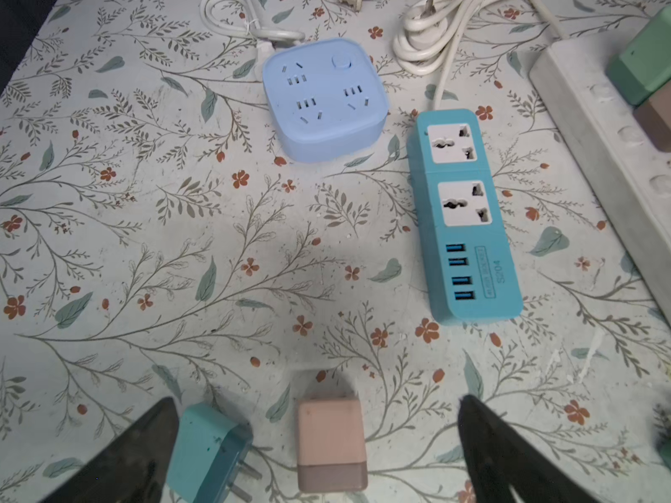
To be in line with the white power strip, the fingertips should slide 0.229 metres to the right.
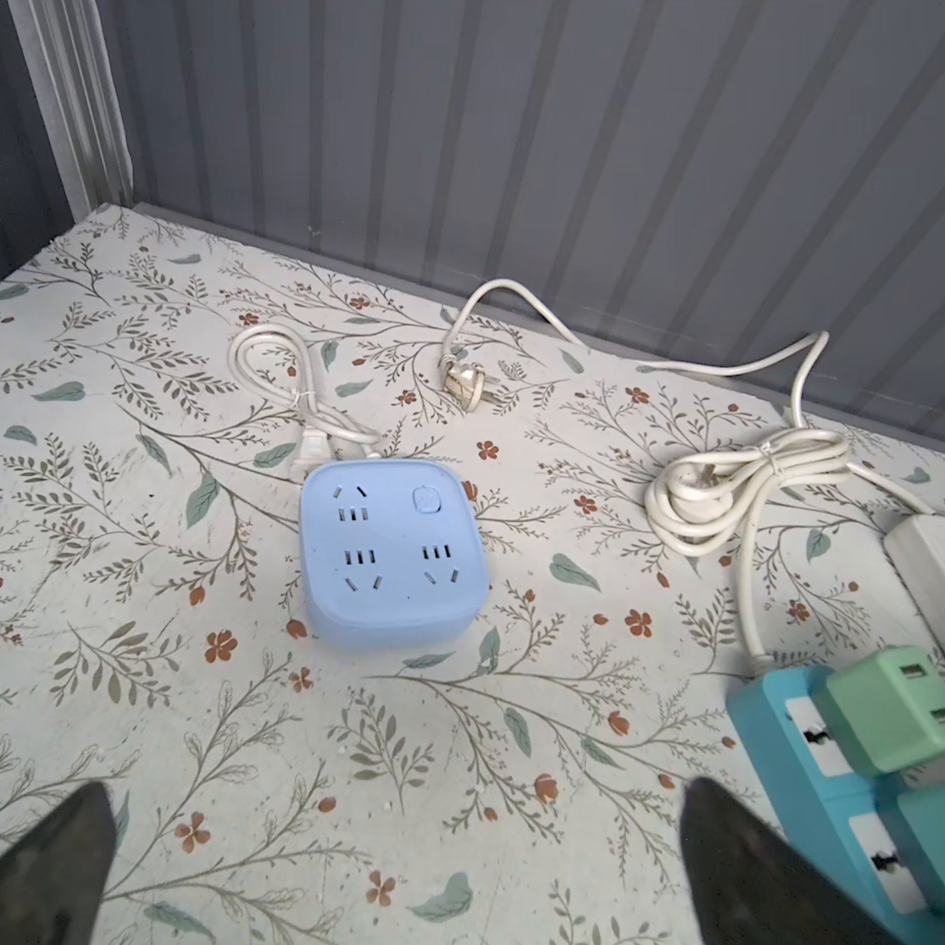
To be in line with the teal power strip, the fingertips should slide 0.196 metres to the right.
